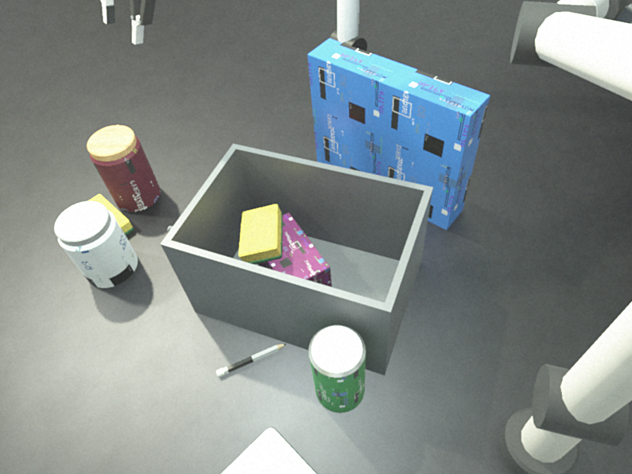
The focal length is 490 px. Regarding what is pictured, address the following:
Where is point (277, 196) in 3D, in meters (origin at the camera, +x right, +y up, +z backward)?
(-0.062, 0.064, -0.779)

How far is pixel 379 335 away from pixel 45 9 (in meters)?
1.435

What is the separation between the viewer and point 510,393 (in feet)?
2.120

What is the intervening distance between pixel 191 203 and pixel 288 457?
0.347m

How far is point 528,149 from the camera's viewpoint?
93.0cm

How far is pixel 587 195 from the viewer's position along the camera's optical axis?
0.850 metres

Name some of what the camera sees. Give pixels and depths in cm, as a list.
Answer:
- sponge (261,235): 69.0 cm
- box (396,123): 73.7 cm
- jar (124,168): 81.6 cm

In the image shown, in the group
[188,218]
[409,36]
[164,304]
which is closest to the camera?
[188,218]

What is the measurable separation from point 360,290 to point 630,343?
17.29 inches

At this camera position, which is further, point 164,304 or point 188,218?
point 164,304

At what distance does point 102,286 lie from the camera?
31.02 inches

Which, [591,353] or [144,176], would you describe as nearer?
[591,353]

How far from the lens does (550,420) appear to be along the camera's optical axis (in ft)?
1.517

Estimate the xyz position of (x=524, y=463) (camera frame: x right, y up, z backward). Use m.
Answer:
(0.236, -0.257, -0.561)

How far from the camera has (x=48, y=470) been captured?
0.626 metres

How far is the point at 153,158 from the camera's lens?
98.9 cm

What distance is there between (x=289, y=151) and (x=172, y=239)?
1.331ft

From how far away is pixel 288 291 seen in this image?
0.593 meters
